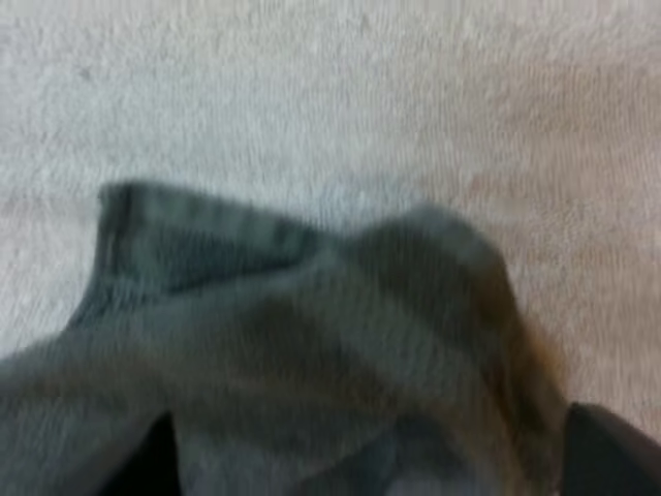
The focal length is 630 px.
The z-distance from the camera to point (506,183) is 25.7 cm.
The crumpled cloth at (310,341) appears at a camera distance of 17.5 cm.
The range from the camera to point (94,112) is 25.7 cm.
